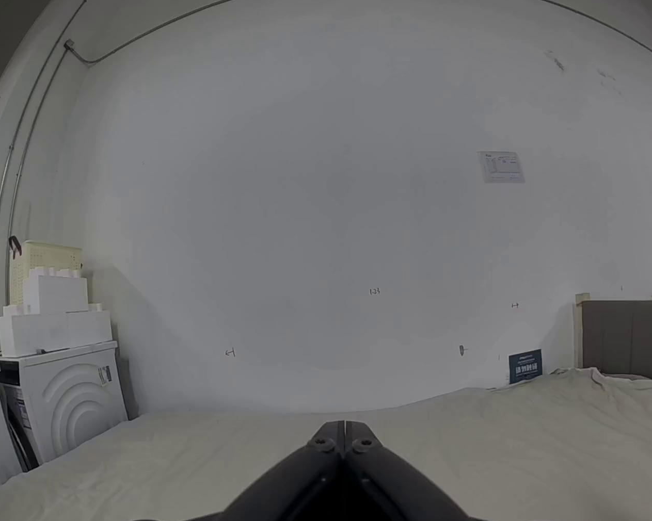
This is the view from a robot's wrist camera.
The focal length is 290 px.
Operator: Checking: how far is the point at (272, 302) from my camera right now (centimetres)? Round it.
Robot: Estimated at 120 centimetres.
Operator: Checking: how far is the point at (458, 470) from my camera right now (centimetres)? Round it.
Robot: Estimated at 50 centimetres.
Operator: Checking: how far is the point at (392, 201) from my camera right now (centimetres)? Round it.
Robot: Estimated at 120 centimetres.
Operator: Checking: how far is the point at (543, 388) from my camera right now (centimetres)? Round it.
Robot: Estimated at 83 centimetres.
